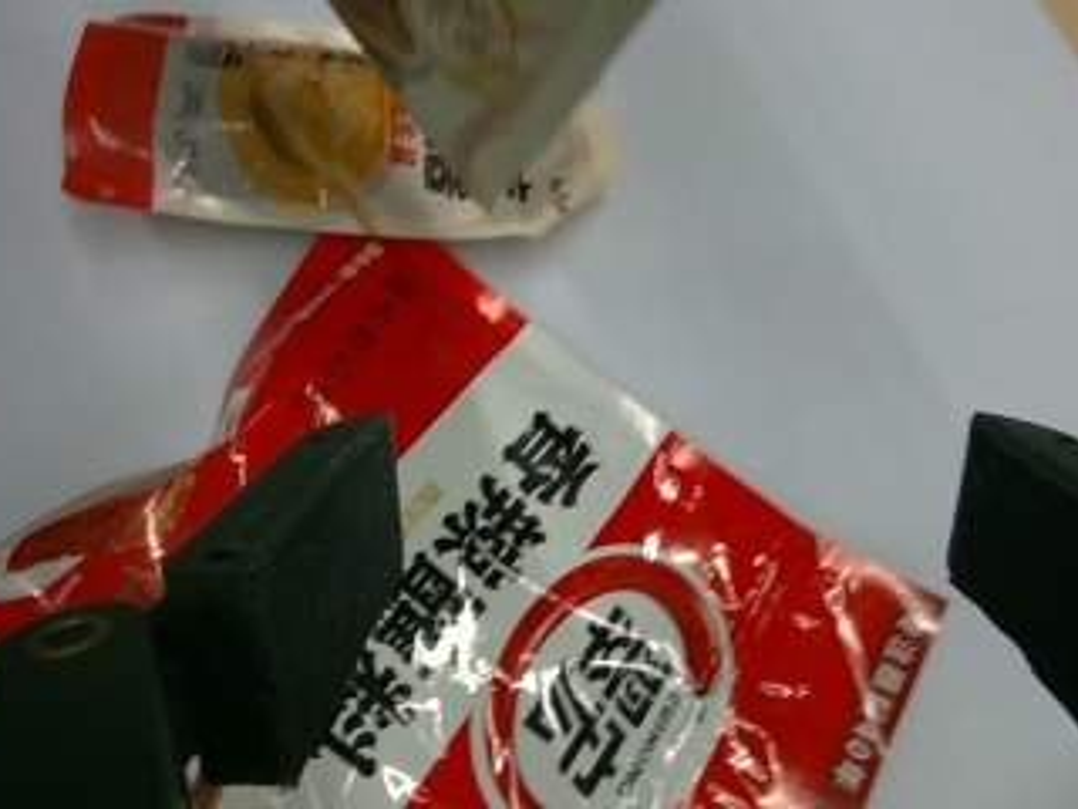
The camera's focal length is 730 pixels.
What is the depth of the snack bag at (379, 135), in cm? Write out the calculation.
Physical span: about 16.0 cm
Edge pixels: (65, 104), (611, 159)
Span in pixels = sqrt((611 - 65)^2 + (159 - 104)^2) = 549 px
Distance = focal length * physical span / span in pixels = 730 * 16.0 / 549 = 21.3 cm
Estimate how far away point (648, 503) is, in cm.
22.9
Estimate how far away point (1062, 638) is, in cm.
8.0
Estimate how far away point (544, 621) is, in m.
0.205
